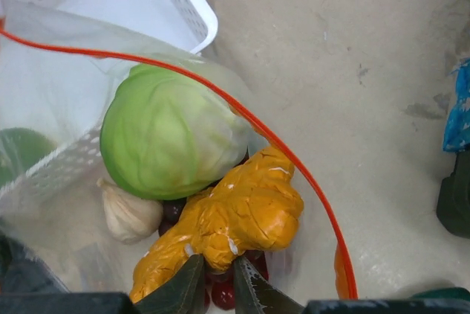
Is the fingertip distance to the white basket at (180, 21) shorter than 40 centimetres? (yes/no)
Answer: Yes.
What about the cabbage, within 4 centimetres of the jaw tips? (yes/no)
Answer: No.
